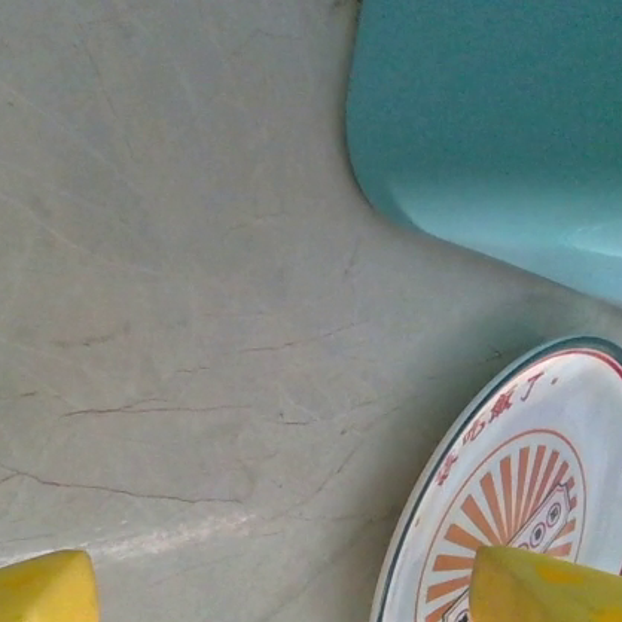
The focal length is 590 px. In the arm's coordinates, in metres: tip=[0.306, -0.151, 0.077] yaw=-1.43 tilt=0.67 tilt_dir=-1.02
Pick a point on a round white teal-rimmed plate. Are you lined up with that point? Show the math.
Round white teal-rimmed plate: pixel (542, 467)
Where the gripper would land if lowered straight down: (136, 469)
Error right in the image ≈ 0.173 m
Error up in the image ≈ -0.042 m
Image right, in the arm's axes = (cos(yaw), sin(yaw)) = (cos(-1.43), sin(-1.43)) = (0.140, -0.990)
Image up, in the arm's axes = (-sin(yaw), cos(yaw)) = (0.990, 0.140)
Move = error right · image right + error up · image up = 0.173 · (0.140, -0.990) + (-0.042) · (0.990, 0.140) = (-0.017, -0.177) m
Target = tip + move = (0.306, -0.151) + (-0.017, -0.177) = (0.289, -0.328) m
Length of the move = √((-0.017)² + (-0.177)²) = 0.178 m
Lined up (within 0.02 m)? 0.178 ≥ 0.02, so no
